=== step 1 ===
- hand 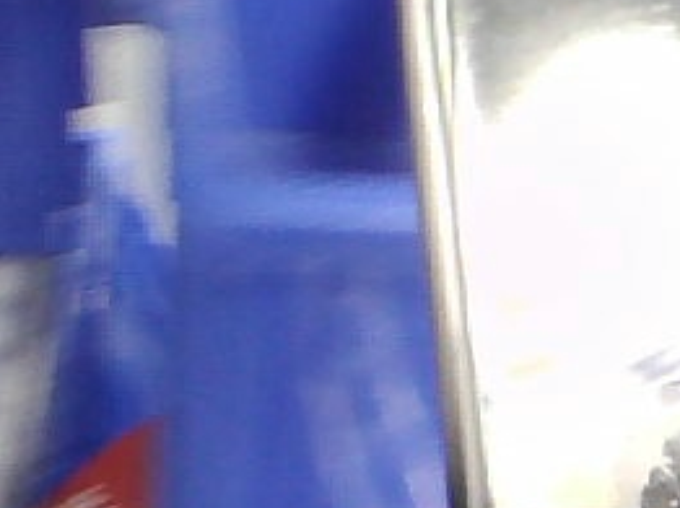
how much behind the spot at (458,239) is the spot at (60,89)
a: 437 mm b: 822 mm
a

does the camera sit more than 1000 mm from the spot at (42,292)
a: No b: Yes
a

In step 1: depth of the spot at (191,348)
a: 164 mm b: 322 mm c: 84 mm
b

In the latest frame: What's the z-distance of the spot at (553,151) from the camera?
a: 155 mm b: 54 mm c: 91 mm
a

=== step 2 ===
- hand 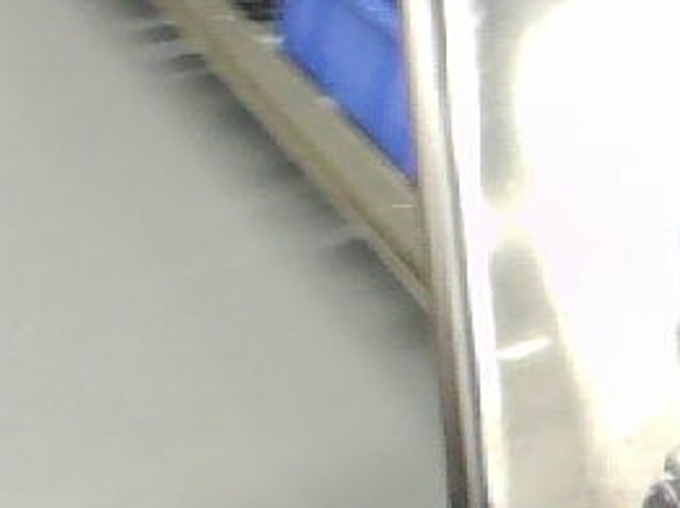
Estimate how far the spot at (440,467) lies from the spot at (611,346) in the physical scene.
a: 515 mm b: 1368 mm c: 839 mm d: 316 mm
b

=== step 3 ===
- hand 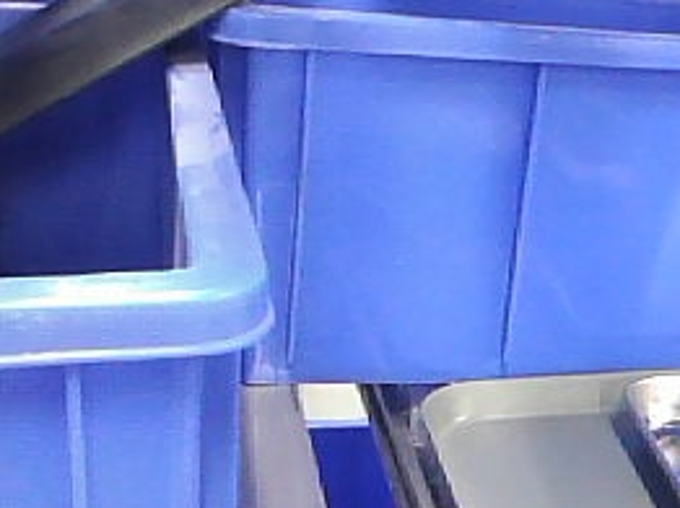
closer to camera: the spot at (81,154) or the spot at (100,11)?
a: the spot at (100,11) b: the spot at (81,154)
a

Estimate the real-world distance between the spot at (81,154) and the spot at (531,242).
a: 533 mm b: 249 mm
b

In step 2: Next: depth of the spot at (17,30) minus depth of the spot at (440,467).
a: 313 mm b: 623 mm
b

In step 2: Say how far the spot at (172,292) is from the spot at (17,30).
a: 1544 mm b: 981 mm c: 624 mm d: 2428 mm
c

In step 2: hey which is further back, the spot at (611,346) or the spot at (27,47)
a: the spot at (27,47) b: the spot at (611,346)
a

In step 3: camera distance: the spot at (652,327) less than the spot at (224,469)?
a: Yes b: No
b

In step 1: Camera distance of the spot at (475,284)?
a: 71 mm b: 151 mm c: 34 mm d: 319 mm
b

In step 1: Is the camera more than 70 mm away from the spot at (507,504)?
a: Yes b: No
a

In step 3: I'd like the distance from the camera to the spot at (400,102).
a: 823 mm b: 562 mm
b

